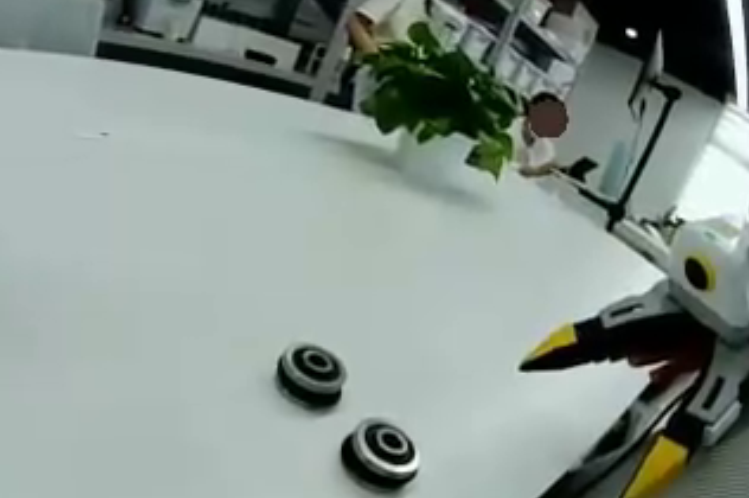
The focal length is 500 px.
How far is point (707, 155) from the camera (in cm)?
434.3
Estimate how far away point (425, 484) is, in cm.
27.8
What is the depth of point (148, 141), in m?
0.601
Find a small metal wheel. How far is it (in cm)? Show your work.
Location: (380, 456)
Edges: (354, 429), (408, 483)
Size in pixels = sqrt((408 - 354)^2 + (483 - 429)^2) = 76 px
Real size: about 4.3 cm
Distance = focal length * real size / size in pixels = 500 * 4.3 / 76 = 28.3 cm
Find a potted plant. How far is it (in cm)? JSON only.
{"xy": [453, 112], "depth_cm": 88.3}
